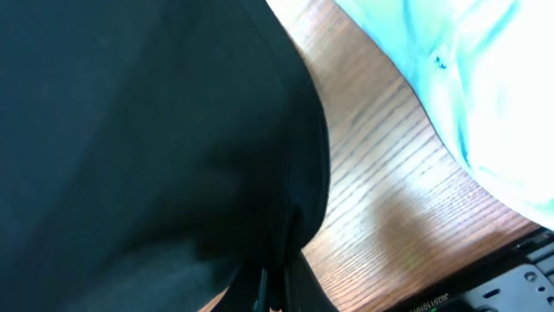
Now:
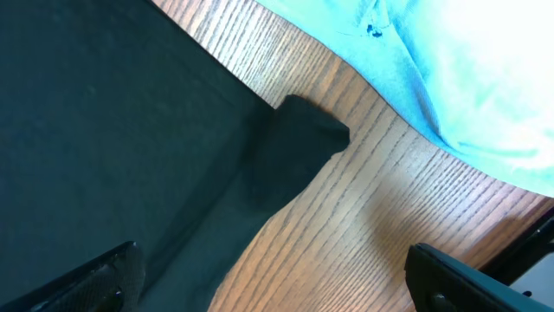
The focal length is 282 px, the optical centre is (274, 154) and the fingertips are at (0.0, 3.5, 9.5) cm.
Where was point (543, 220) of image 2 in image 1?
[524, 238]
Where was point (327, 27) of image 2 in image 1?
[402, 50]
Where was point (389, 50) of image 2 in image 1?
[447, 81]
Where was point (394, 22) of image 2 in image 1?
[458, 60]
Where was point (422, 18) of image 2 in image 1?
[482, 63]
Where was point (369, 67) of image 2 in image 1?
[426, 91]
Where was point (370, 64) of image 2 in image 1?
[428, 89]
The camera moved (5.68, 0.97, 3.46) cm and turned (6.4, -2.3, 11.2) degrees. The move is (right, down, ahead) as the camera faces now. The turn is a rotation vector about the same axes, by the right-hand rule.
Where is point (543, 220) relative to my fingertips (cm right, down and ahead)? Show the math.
Match in image 1: (524, 238)
Lens distortion: small, but there's too little parallax to triangulate reliably
Depth ≈ 21.4 cm
Right of the camera ≈ 20.6 cm
Down from the camera ≈ 5.0 cm
Offset = (right, down, depth) - fingertips = (20.6, 5.0, 21.4) - (0.0, 3.5, 9.5) = (20.6, 1.5, 11.9) cm
Would closing now pinch that exact spot? no
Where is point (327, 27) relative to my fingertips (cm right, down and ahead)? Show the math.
Match in image 1: (402, 50)
Lens distortion: small
Corrected for the turn = (402, 50) rotated by (-6.4, 2.3, -11.2) degrees = (391, 60)
Disparity in x = 391 - 327 = 64 px
Pixels from centre = 391 - 274 = 117 px
Depth = (focal length · move right - pixels from centre · move ahead) / disparity = (282 · 5.68 - 117 · 3.46) / 64 = (1601.76 - 404.82) / 64 = 1196.94 / 64 = 18.7 cm
Right of the camera = (x - centre x) · depth / focal length = (327 - 274) · 18.7 / 282 = 3.5 cm
Down from the camera = (y - centre y) · depth / focal length = (27 - 154) · 18.7 / 282 = -8.4 cm
Offset = (right, down, depth) - fingertips = (3.5, -8.4, 18.7) - (0.0, 3.5, 9.5) = (3.5, -11.9, 9.2) cm
Would closing now pinch that exact spot? no
